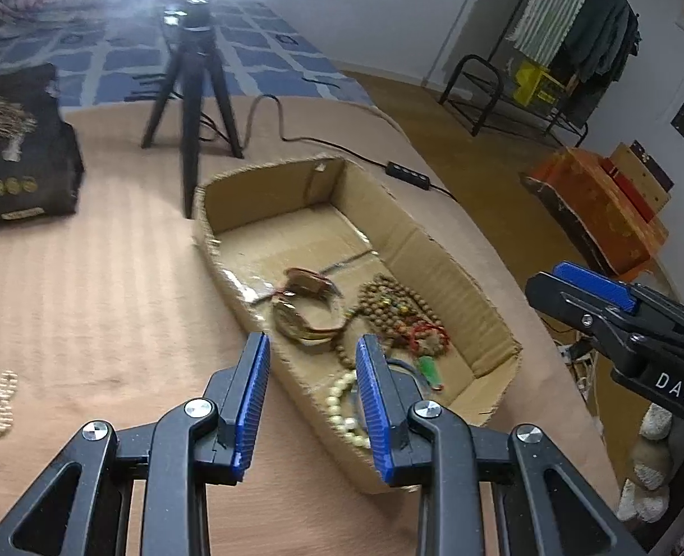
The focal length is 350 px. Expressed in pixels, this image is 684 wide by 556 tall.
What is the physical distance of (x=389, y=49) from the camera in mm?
1593

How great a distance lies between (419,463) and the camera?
0.216ft

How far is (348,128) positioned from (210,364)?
41.9 centimetres

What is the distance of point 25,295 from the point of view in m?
0.19

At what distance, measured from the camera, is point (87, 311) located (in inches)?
8.35

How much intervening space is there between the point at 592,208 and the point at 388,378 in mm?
1630

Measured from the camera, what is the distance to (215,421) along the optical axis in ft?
0.24

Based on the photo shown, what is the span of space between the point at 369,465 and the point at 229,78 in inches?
24.31

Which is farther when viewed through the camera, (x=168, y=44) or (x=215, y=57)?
(x=168, y=44)

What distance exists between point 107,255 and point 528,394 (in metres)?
0.43

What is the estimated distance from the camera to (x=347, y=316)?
288 millimetres

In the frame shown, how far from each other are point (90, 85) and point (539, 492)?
0.67 meters

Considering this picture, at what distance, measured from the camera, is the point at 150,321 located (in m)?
0.23

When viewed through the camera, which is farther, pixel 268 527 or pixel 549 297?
pixel 268 527

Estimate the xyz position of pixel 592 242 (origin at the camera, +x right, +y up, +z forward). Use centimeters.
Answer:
(116.4, 13.7, 128.7)

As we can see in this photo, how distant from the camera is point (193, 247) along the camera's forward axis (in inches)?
11.18

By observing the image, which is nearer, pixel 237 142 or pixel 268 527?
pixel 268 527

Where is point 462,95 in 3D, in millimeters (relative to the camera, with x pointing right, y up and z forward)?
(849, 1224, 2028)

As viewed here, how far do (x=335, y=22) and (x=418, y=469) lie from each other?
1.81 metres

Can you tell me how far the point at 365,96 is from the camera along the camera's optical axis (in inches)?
25.24

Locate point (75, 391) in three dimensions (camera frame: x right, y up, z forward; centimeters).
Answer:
(-18.1, -8.3, 17.7)

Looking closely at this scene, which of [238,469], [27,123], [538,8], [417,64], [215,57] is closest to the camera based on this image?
[238,469]

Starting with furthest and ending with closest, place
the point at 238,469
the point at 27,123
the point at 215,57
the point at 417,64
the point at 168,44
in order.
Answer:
1. the point at 417,64
2. the point at 168,44
3. the point at 215,57
4. the point at 27,123
5. the point at 238,469
